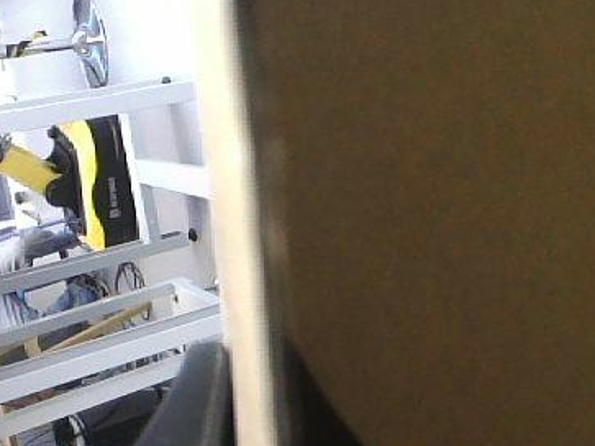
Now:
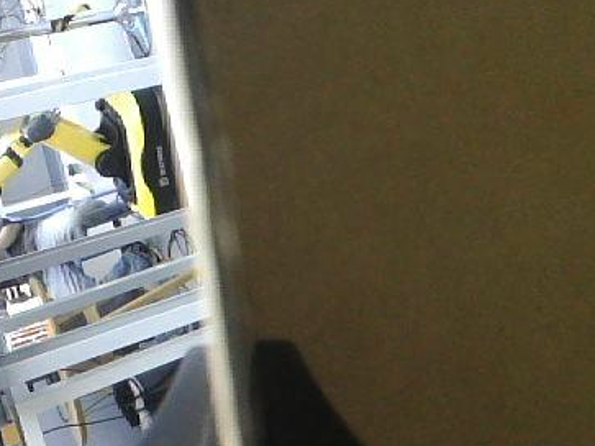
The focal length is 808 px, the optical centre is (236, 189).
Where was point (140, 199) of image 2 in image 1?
[89, 230]
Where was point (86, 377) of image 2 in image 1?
[24, 413]
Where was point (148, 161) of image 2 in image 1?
[99, 192]
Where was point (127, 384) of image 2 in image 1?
[67, 421]
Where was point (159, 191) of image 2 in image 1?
[110, 222]
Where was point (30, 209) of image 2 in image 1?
out of view
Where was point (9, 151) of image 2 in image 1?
out of view
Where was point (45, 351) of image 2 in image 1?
out of view
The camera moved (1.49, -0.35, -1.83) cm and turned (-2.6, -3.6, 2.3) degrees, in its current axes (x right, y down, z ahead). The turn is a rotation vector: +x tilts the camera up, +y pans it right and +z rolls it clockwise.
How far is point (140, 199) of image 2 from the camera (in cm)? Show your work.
Same point in image 1: (89, 230)
Lens distortion: small
Without the rotation = (89, 230) rotated by (2.6, 3.6, -2.3) degrees = (142, 198)
Shift in x = 142 − 140 = 2 px, too small to triangulate
Depth ≈ 360.8 cm
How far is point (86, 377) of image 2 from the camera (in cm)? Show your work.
Same point in image 1: (24, 413)
Lens distortion: small
Without the rotation = (24, 413) rotated by (2.6, 3.6, -2.3) degrees = (88, 378)
Shift in x = 88 − 86 = 2 px, too small to triangulate
Depth ≈ 202.5 cm
